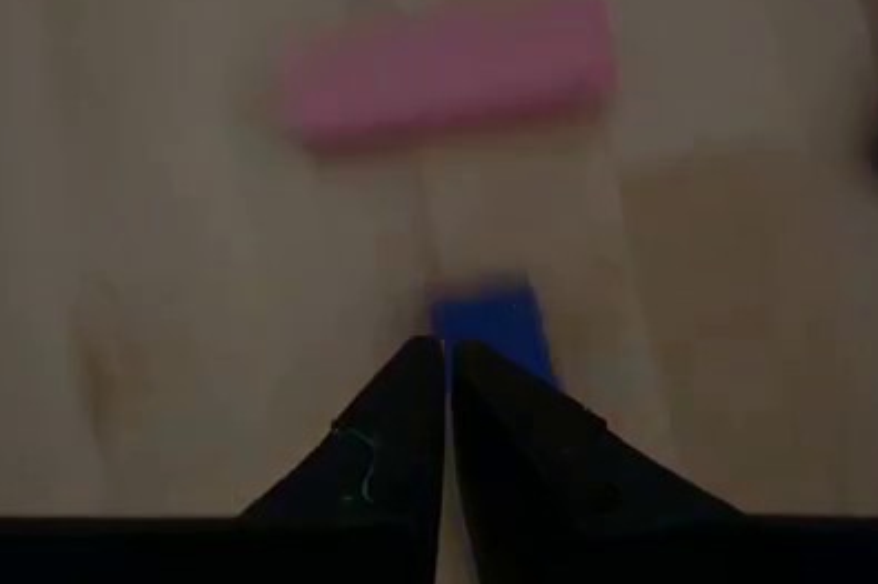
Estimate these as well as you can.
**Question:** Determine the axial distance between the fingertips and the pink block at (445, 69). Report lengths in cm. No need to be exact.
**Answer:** Around 8 centimeters to go.

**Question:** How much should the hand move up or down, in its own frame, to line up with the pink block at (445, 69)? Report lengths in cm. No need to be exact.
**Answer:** Shift 3 centimeters up.

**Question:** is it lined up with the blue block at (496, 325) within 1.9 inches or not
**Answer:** Yep.

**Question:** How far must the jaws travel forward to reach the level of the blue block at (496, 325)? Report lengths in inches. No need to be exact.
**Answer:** 2 inches in the pointing direction.

